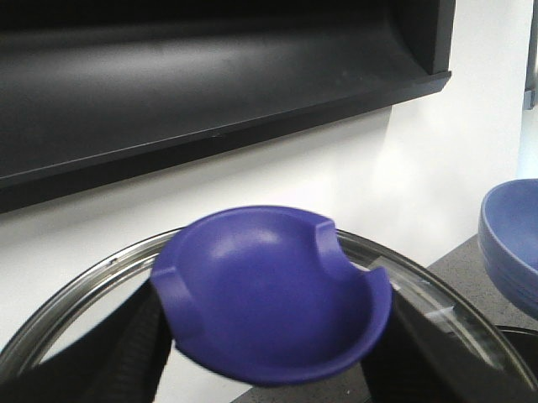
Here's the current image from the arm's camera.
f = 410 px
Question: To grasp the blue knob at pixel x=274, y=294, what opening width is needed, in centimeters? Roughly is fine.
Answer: Somewhere near 6 cm.

